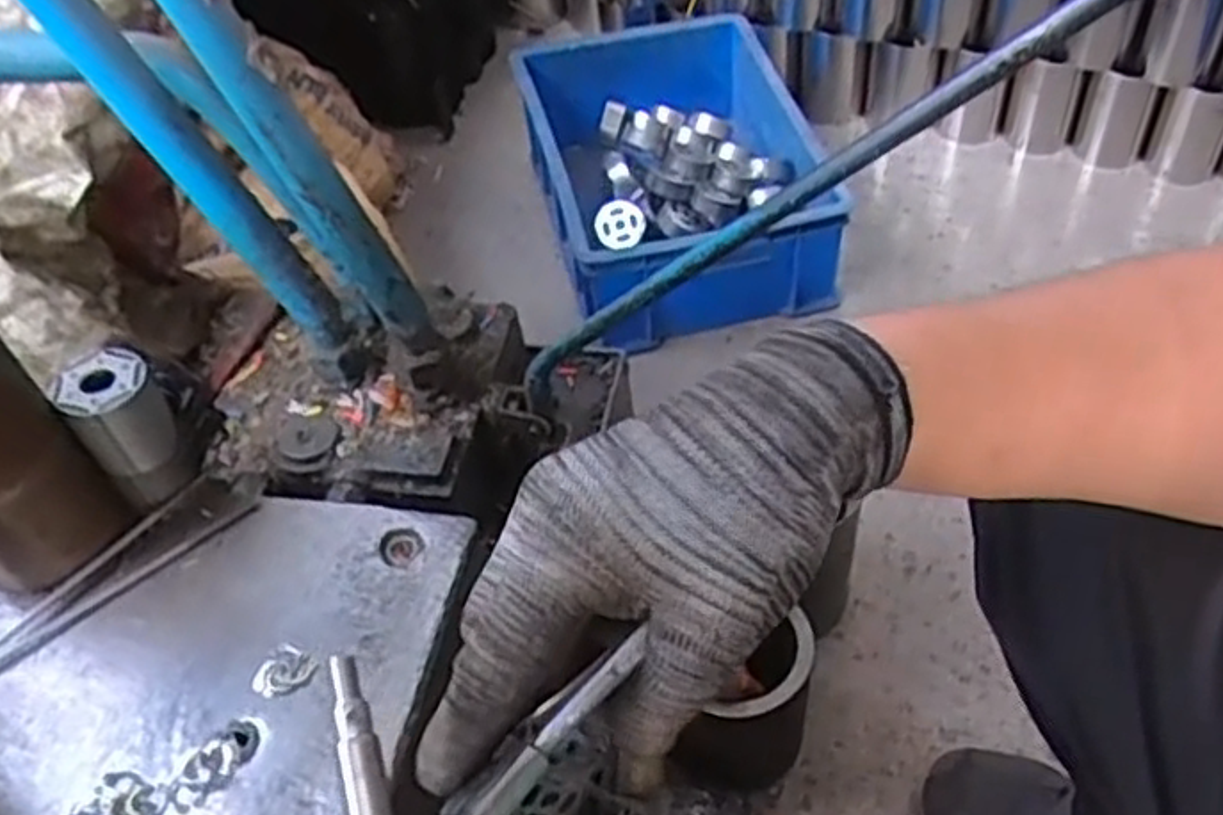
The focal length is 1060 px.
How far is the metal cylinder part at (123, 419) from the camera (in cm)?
47.5
